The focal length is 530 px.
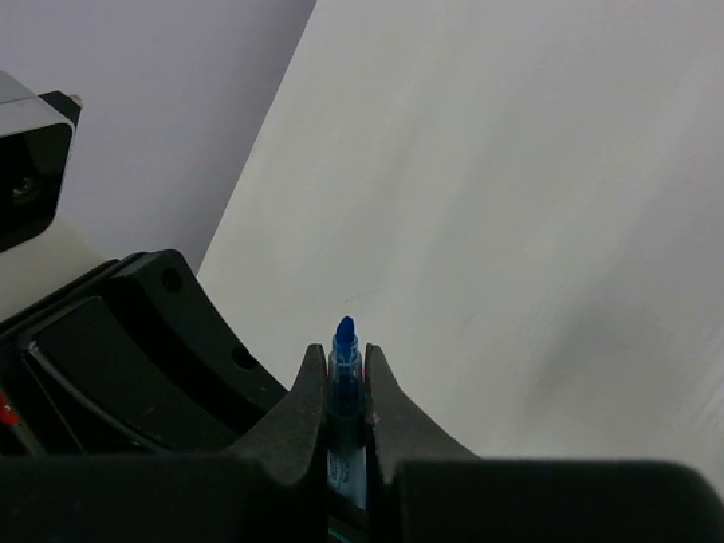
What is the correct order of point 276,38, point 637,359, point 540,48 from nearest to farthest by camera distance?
point 637,359, point 540,48, point 276,38

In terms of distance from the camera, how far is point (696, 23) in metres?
0.266

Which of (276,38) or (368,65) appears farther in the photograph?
(276,38)

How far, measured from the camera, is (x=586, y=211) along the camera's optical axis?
0.933ft

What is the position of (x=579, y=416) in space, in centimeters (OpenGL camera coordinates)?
(10.9, -7.3, -26.1)

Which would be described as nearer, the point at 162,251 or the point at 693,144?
the point at 162,251

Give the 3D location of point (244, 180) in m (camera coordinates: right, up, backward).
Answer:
(-0.131, 0.101, -0.584)

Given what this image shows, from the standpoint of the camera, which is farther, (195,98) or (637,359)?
(195,98)

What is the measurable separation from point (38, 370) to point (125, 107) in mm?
506

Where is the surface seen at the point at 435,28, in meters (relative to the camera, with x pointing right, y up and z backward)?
(0.056, 0.187, -0.409)

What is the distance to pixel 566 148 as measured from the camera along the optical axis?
0.302 metres

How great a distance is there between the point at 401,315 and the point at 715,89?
0.711 feet

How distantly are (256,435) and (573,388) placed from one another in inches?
8.81

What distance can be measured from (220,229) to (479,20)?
35.6 centimetres

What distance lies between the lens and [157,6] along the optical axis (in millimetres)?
527

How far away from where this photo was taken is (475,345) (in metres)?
0.317

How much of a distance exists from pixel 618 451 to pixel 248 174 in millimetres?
457

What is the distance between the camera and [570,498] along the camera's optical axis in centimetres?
3.3

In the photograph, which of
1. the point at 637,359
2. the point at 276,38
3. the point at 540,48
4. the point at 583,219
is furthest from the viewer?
the point at 276,38

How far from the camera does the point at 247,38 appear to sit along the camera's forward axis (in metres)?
0.588

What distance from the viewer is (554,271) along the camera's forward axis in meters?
0.290

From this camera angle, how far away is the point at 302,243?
0.475 m

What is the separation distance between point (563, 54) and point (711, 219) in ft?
0.452
